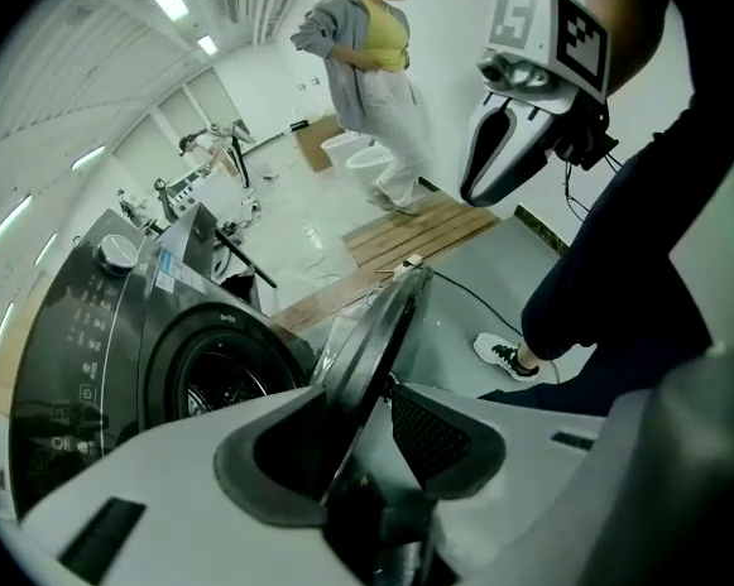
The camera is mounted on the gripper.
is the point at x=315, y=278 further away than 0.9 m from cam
Yes.
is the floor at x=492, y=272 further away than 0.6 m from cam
Yes.
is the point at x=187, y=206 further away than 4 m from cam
No.
